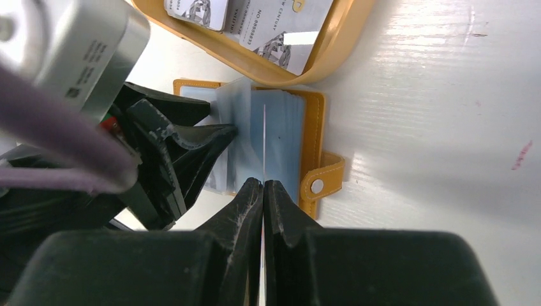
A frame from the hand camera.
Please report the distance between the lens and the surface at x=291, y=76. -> 19.3 cm.
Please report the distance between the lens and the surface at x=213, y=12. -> 19.8 cm.
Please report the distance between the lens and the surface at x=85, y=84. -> 8.1 cm.
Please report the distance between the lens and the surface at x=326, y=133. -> 19.9 cm.
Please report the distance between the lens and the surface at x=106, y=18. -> 7.3 cm.
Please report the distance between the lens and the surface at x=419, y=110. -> 16.4 cm.
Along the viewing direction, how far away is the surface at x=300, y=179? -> 21.2 cm.
